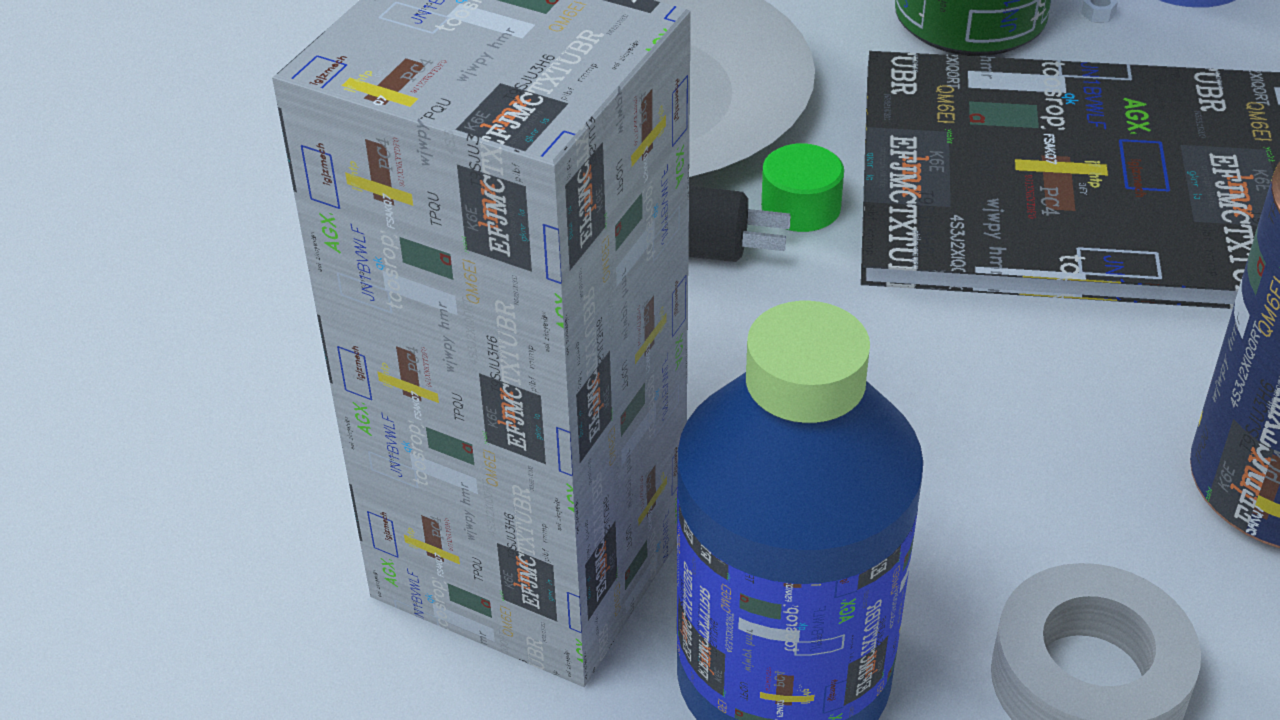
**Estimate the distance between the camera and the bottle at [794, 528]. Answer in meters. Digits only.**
0.438

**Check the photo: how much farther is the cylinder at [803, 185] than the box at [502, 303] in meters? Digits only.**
0.233

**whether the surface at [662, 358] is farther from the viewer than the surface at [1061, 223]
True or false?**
false

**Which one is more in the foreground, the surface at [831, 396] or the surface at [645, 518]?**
surface at [831, 396]

